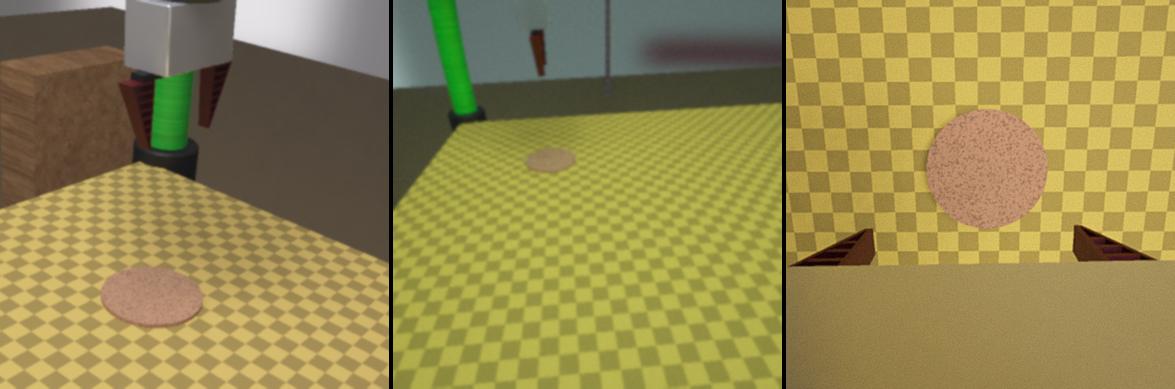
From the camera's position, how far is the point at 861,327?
51 mm

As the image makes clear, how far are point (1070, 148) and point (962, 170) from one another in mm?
84

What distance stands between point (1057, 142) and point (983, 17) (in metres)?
0.104

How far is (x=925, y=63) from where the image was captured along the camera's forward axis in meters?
0.265

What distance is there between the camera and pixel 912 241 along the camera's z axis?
0.981 feet

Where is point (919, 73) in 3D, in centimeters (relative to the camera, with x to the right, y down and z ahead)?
(-4.4, -8.8, 26.7)

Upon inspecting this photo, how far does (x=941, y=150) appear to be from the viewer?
0.907 ft

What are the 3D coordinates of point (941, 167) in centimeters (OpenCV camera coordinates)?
(-3.0, -2.1, 28.0)

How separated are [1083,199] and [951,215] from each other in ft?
0.346

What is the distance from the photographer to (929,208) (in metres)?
0.292

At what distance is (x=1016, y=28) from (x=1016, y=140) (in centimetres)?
7.9

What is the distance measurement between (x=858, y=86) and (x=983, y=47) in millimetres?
95

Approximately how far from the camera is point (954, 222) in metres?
0.295

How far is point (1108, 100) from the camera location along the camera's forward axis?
0.271m

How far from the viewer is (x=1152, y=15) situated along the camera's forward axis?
257mm

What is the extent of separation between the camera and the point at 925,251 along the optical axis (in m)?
0.301

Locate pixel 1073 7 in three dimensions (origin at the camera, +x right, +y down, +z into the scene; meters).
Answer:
(0.064, -0.130, 0.255)
